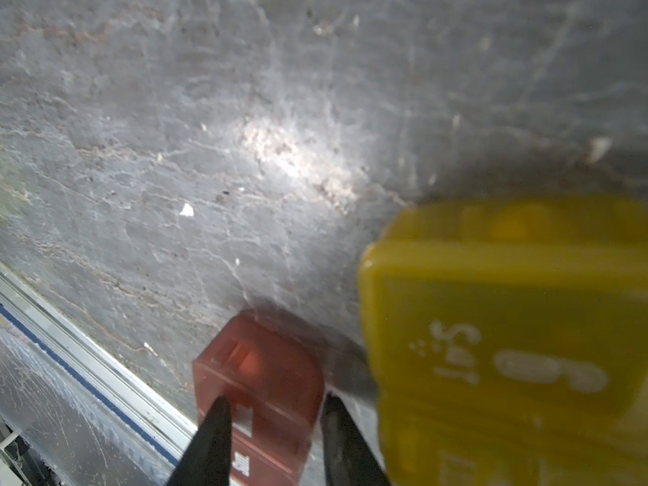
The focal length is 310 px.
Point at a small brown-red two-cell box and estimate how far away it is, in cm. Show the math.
Pixel: (256, 367)
Edge pixels: (198, 357), (310, 444)
Size in the image = sqrt((310 - 198)^2 + (444 - 357)^2) = 142 px
Physical size ≈ 4.1 cm
Depth = focal length * physical size / size in the image = 310 * 4.1 / 142 = 9.0 cm
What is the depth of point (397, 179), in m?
0.07
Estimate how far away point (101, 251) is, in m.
0.14
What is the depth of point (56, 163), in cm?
12.3
